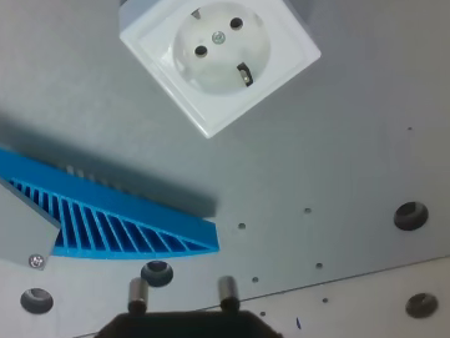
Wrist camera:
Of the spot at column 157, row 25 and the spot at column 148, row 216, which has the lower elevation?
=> The spot at column 148, row 216.
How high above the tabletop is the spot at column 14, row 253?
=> Approx. 4.2cm.
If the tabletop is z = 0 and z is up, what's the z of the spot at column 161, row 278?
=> Approx. 0.0cm.
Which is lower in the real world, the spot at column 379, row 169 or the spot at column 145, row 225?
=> The spot at column 379, row 169.
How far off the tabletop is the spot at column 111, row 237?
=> Approx. 2.7cm.
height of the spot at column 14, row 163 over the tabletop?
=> Approx. 1.8cm.
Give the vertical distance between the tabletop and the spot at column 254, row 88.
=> Approx. 5.0cm.
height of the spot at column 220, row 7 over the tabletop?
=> Approx. 4.3cm.
